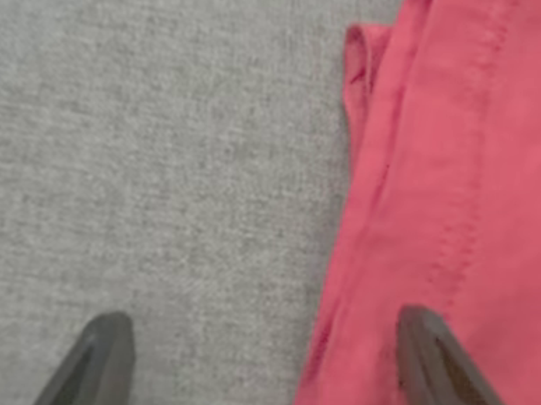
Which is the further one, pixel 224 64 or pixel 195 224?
pixel 224 64

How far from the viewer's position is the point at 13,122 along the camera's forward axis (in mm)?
117

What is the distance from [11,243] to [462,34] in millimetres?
97

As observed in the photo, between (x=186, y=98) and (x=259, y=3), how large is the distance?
0.108ft

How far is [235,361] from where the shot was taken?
0.347ft

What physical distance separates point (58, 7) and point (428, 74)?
72mm

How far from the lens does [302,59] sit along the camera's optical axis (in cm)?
14.4

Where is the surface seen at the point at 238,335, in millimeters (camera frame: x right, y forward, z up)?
(-5, 108, -21)

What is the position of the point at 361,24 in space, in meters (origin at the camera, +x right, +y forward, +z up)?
(0.019, 0.146, 0.037)

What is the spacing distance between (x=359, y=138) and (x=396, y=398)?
0.167 ft

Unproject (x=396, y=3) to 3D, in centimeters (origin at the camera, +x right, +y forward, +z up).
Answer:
(2.9, 16.3, 4.5)

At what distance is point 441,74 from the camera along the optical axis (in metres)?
0.137

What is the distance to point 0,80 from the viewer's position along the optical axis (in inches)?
4.79

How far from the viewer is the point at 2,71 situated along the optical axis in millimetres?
123

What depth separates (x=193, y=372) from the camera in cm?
10.3

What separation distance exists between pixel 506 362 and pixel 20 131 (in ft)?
0.296

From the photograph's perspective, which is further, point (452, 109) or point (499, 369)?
point (452, 109)

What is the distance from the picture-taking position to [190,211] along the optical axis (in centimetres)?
11.7

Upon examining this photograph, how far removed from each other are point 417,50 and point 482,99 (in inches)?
0.64

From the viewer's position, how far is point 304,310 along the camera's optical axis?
0.113 metres

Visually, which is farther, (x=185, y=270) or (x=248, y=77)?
(x=248, y=77)
